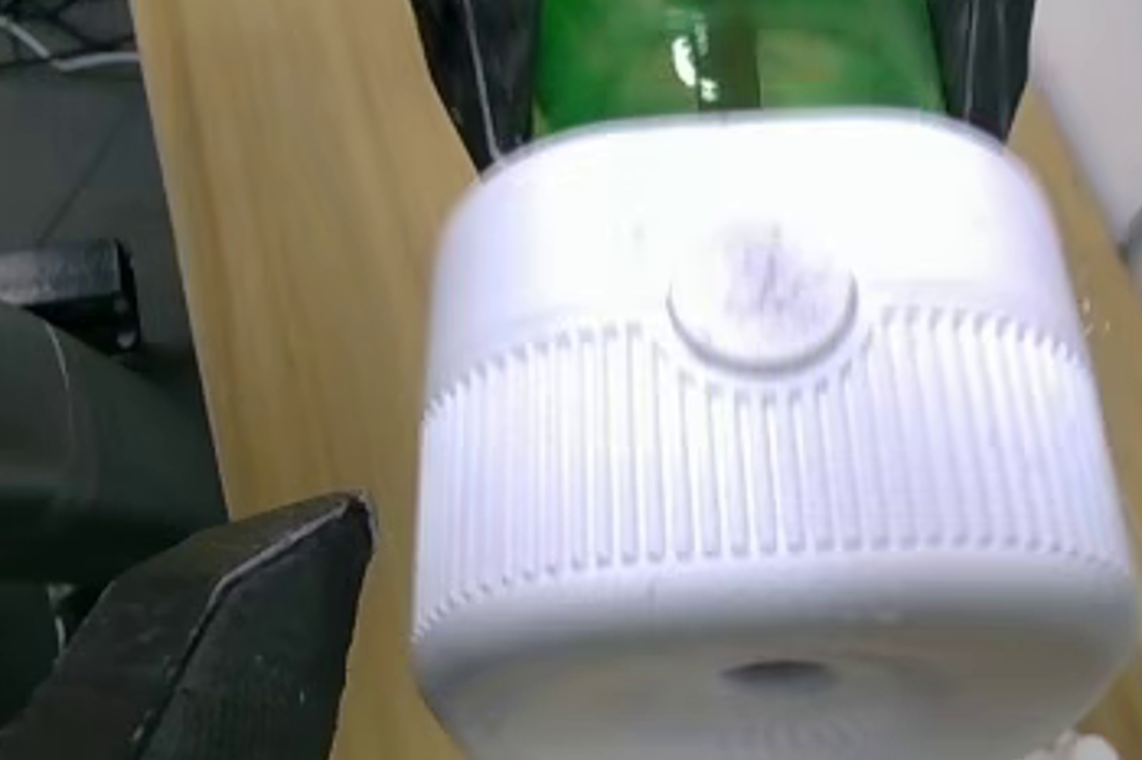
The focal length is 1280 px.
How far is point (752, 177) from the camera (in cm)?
9.6
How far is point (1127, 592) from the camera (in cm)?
9.0
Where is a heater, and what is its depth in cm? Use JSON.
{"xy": [765, 464], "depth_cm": 8.4}
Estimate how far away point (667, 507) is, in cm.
8.4
